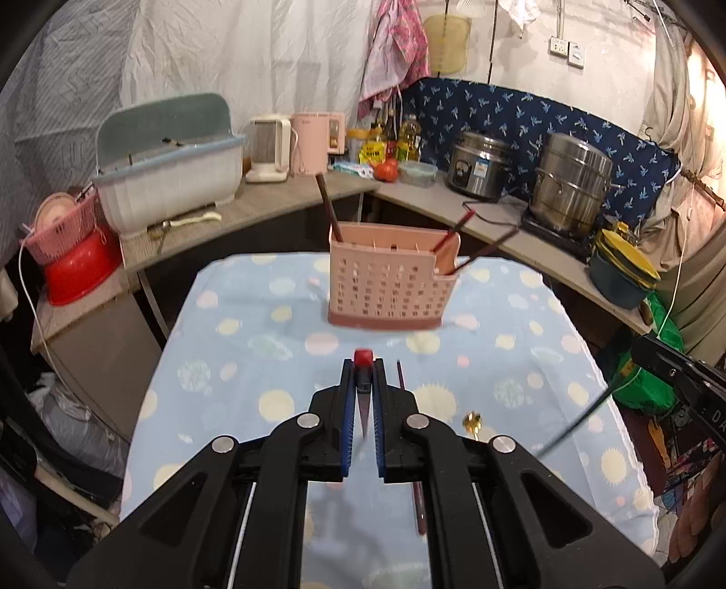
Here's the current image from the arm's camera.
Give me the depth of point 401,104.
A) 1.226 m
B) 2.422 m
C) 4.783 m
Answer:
A) 1.226 m
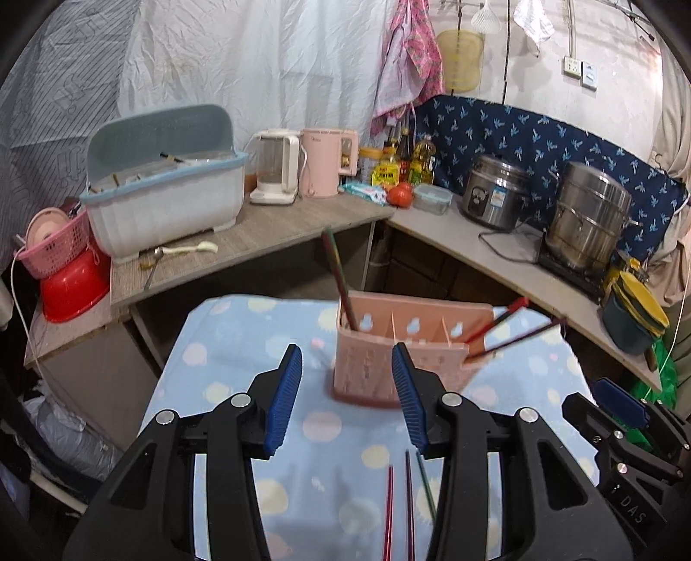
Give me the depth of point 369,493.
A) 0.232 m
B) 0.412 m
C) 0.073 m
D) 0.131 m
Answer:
A) 0.232 m
